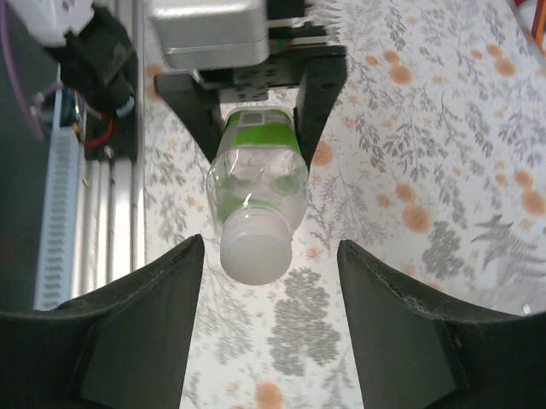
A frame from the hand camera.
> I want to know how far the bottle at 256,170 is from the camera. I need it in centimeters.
18.0
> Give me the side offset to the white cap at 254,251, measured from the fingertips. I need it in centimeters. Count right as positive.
-0.7
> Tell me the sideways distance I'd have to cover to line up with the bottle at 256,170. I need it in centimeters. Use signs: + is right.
-0.8
